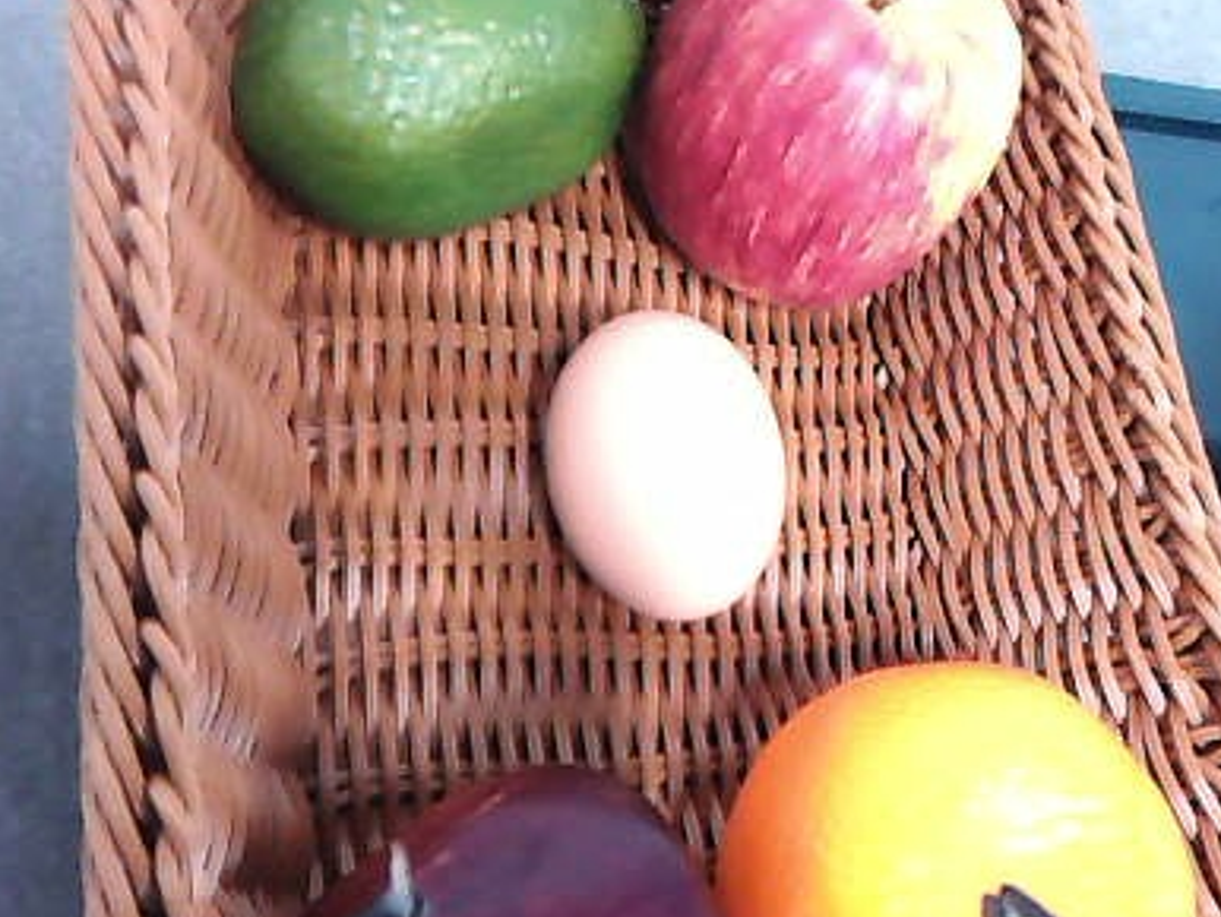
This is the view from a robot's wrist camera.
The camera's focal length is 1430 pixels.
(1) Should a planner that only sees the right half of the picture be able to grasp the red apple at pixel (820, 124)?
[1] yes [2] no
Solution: 1
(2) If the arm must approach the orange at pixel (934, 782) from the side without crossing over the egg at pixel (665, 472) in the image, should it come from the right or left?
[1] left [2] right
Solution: 2
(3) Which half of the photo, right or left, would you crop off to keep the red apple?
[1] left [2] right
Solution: 1
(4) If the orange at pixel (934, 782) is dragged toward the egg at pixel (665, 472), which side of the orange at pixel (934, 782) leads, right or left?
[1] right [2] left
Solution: 2
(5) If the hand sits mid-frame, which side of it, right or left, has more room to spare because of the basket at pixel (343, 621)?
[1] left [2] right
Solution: 2
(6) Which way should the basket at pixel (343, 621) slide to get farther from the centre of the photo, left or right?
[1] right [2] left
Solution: 2
